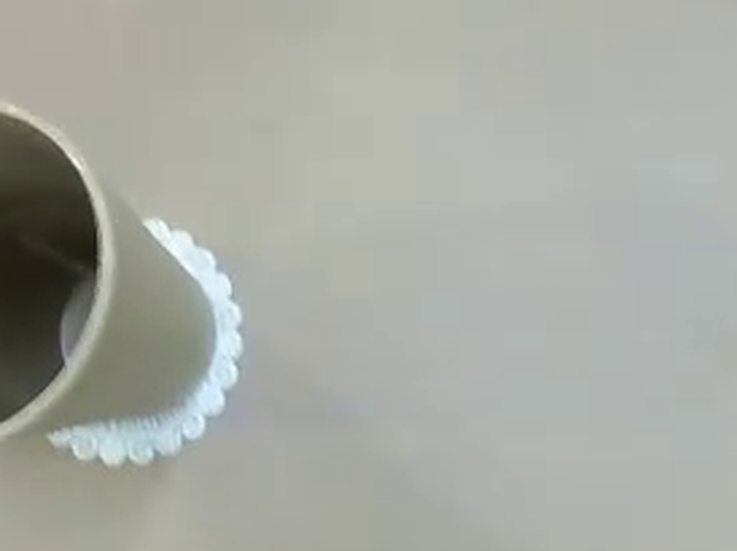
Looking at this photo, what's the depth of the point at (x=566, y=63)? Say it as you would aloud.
Thirty-eight centimetres

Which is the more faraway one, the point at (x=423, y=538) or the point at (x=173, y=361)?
The point at (x=423, y=538)

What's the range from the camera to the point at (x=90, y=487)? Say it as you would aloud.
Thirty-seven centimetres

